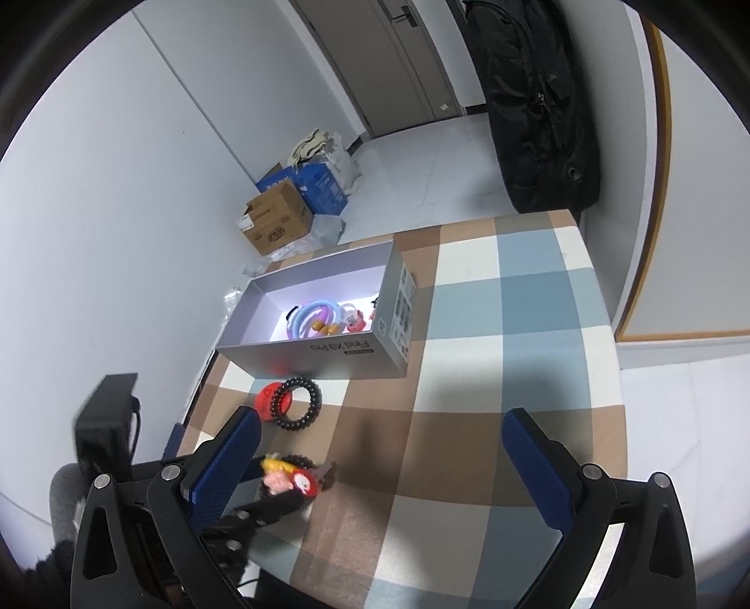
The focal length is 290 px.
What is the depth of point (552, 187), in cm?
35.2
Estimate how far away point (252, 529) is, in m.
0.14
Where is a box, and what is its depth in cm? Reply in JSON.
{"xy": [323, 348], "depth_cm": 21.2}
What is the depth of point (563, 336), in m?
0.19
